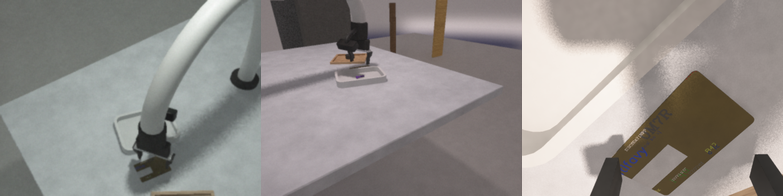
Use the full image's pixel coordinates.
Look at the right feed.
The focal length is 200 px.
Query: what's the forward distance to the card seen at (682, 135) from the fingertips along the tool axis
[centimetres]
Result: 2.5 cm along the approach axis.
